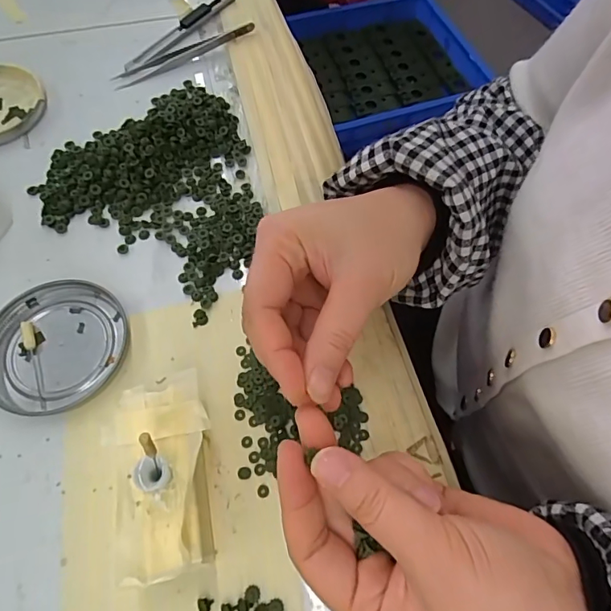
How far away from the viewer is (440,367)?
0.424 metres

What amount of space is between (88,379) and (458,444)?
289mm

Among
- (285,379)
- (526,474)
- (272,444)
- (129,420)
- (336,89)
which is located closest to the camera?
(285,379)

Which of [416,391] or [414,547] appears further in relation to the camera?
[416,391]

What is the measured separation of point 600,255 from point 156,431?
22.2 cm

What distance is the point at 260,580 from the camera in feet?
0.771

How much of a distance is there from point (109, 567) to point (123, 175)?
0.765ft

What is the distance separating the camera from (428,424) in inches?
10.43

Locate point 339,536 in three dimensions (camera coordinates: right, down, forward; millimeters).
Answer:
(14, 96, 203)

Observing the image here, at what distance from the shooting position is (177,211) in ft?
1.051

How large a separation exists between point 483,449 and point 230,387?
7.75 inches

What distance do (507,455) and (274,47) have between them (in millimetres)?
365

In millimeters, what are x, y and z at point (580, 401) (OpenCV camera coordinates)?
(128, 44, 218)

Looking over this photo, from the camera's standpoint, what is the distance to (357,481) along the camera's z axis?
0.188m

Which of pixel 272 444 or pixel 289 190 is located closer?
pixel 272 444

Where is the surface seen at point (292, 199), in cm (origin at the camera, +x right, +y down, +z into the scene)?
(-0.9, -7.5, 32.4)

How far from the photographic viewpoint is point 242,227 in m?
0.313

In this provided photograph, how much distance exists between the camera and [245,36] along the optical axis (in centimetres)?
39.1

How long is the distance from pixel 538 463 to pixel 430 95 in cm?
92.3

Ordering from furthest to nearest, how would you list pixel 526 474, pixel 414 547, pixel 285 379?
pixel 526 474 → pixel 285 379 → pixel 414 547

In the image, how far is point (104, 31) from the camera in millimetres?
402

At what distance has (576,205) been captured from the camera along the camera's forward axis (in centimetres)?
21.4

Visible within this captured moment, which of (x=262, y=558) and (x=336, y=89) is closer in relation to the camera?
(x=262, y=558)
